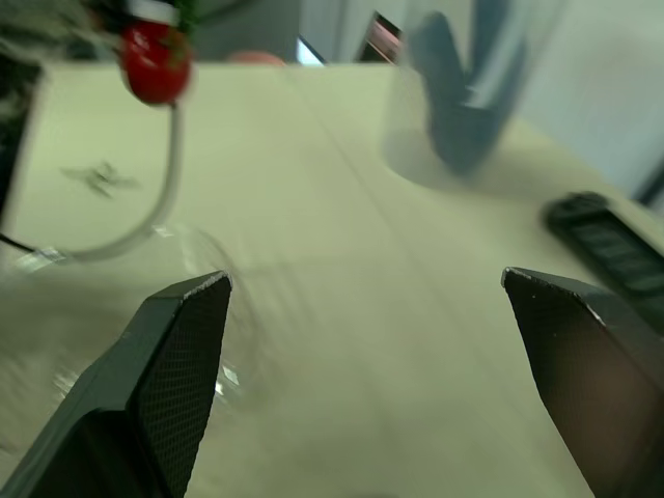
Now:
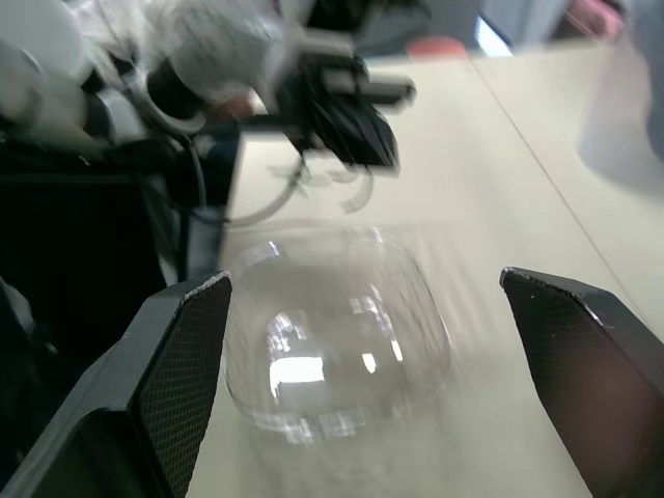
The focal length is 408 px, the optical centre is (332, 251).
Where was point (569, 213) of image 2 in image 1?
[375, 207]
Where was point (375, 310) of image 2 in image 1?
hidden
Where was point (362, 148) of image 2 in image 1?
moved
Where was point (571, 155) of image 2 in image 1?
[375, 157]
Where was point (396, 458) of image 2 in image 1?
[218, 466]
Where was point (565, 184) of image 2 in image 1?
[371, 182]
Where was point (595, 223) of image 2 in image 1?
[396, 216]
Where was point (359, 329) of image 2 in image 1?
hidden
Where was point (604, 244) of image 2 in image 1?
[404, 233]
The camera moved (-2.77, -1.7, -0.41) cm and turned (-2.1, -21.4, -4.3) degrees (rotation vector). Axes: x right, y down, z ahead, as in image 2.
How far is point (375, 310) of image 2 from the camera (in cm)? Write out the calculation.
Same point in image 1: hidden, so can't triangulate
Estimated depth ≈ 37.6 cm
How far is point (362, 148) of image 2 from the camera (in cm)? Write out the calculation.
Same point in image 1: it moved, so can't triangulate
Estimated depth ≈ 22.6 cm
